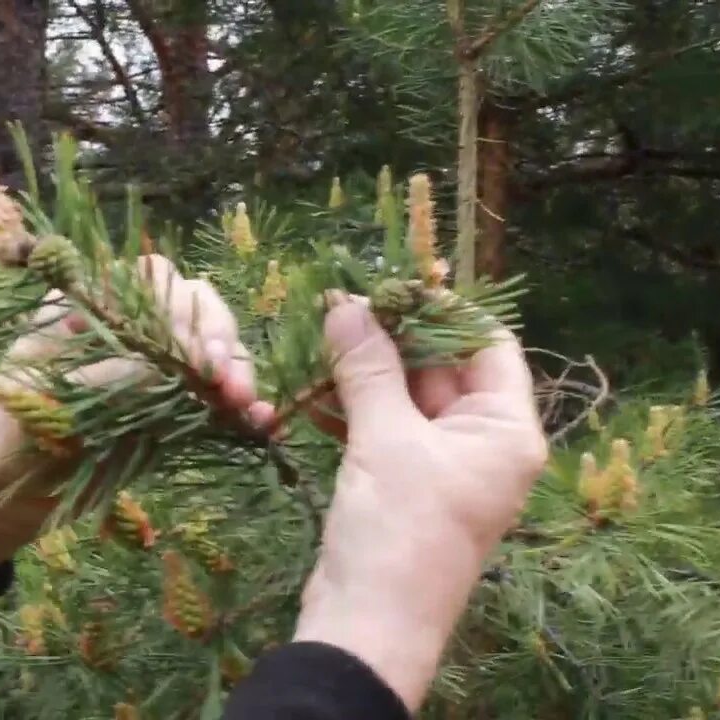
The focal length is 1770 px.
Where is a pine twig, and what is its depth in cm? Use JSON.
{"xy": [189, 381], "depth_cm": 77.9}
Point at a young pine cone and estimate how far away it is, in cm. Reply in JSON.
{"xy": [184, 598], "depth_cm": 91.8}
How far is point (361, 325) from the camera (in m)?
0.76
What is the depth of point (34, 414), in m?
0.76
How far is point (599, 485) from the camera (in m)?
0.99
